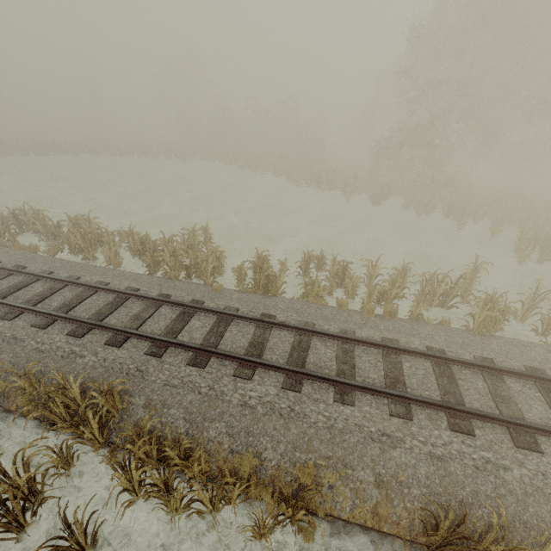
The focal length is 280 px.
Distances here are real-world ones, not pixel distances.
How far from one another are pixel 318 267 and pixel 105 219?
14712 millimetres

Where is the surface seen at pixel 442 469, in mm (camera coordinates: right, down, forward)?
(3229, 3744, 5312)

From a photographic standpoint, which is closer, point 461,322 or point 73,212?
point 461,322

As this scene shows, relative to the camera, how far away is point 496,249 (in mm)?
16078

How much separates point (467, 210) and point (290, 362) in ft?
56.6

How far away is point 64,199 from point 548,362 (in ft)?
95.0

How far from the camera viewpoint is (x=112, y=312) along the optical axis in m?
8.50

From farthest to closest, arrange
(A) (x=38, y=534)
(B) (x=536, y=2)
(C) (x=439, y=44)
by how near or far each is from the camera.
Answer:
(C) (x=439, y=44), (B) (x=536, y=2), (A) (x=38, y=534)

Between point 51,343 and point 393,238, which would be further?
point 393,238

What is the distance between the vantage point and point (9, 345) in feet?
24.4

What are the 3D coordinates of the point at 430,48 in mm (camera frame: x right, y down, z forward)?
(10369, -15221, 18484)

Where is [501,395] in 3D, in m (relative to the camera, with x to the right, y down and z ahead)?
(5.37, 2.85, 6.54)

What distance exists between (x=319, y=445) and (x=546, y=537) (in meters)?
3.83

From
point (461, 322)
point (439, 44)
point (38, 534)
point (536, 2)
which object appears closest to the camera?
point (38, 534)

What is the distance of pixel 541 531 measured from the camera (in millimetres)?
4609

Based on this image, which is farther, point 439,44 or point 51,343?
point 439,44

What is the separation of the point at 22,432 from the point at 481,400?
35.0 ft

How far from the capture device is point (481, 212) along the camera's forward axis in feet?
60.2

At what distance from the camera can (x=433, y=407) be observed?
617 centimetres

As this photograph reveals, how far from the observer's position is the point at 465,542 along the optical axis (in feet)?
15.4

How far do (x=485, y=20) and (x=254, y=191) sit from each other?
61.1ft

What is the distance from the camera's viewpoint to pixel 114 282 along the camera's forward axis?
9914 millimetres
